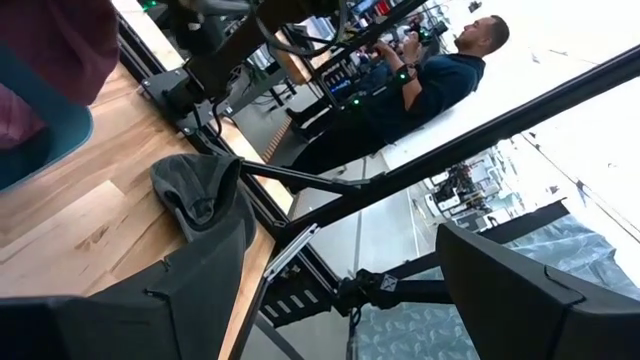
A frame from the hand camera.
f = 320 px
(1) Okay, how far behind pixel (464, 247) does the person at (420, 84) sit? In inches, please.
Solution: Along the optical axis, the person at (420, 84) is offset behind pixel (464, 247) by 60.0 in.
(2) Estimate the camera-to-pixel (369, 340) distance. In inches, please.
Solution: Pixel (369, 340) has a depth from the camera of 95.2 in.
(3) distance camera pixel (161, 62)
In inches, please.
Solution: From the lens, pixel (161, 62) is about 27.3 in away.
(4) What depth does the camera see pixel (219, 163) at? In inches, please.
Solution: In camera coordinates, pixel (219, 163) has a depth of 24.9 in.
